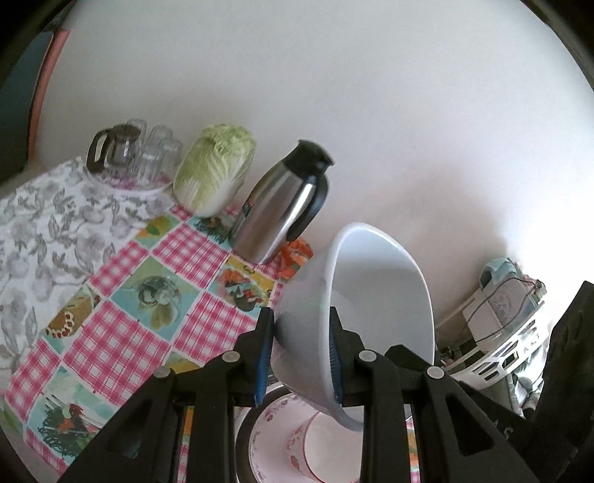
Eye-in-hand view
**Question:** What's the camera depth reading for pixel (x=451, y=212)?
**Answer:** About 565 mm from the camera.

**Question:** What's the camera depth reading for pixel (x=201, y=238)?
**Answer:** About 451 mm from the camera.

**Question:** What's the camera depth reading for pixel (x=247, y=125)?
**Answer:** About 509 mm from the camera.

**Question:** What's the camera depth reading for pixel (x=276, y=421)?
**Answer:** About 245 mm from the camera.

**Question:** What's the camera depth reading for pixel (x=332, y=402)?
**Answer:** About 68 mm from the camera.

